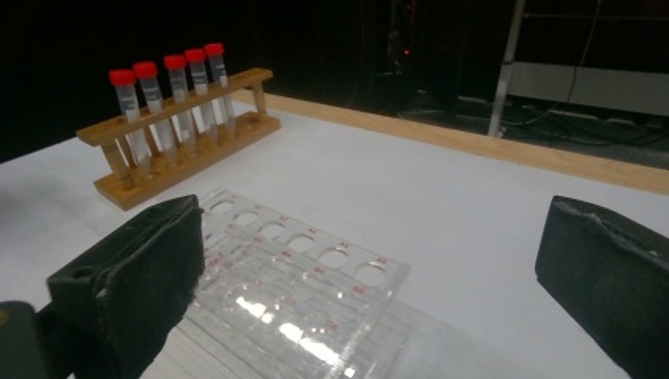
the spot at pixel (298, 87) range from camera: 69.0 in
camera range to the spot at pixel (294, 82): 68.9 in
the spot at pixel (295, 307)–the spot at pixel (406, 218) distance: 7.2 in
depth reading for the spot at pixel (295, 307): 6.7 in
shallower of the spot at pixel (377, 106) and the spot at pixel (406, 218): The spot at pixel (406, 218)
